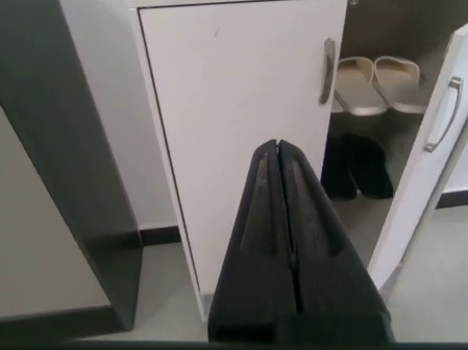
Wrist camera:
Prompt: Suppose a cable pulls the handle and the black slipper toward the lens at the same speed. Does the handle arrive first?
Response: yes

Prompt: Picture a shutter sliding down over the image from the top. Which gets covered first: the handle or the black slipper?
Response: the handle

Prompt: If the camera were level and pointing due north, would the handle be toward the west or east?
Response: east

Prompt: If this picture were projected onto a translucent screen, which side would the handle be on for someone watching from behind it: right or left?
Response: left

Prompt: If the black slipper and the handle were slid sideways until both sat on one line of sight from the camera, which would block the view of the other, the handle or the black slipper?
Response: the handle

